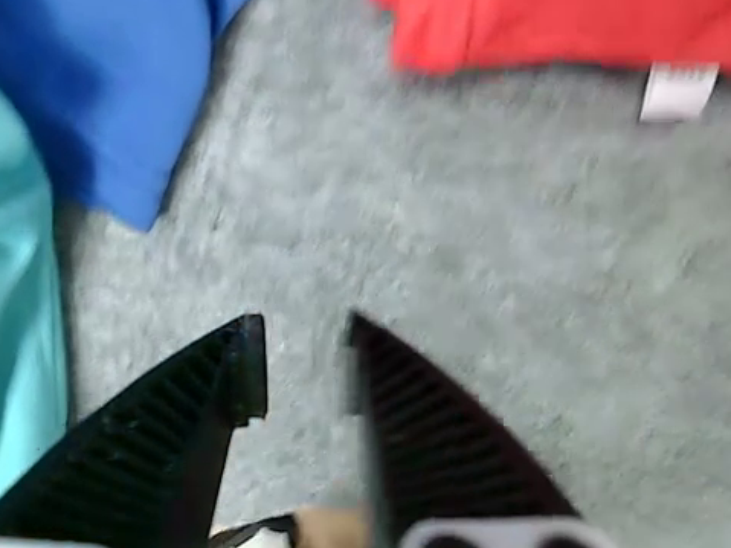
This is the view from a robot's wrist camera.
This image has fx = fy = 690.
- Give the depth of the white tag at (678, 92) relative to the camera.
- Somewhere near 18.0 cm.
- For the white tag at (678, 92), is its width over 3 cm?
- No.
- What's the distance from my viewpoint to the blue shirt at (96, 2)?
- About 16.6 cm.
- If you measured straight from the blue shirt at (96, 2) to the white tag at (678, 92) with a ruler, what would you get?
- Close to 14.8 cm.
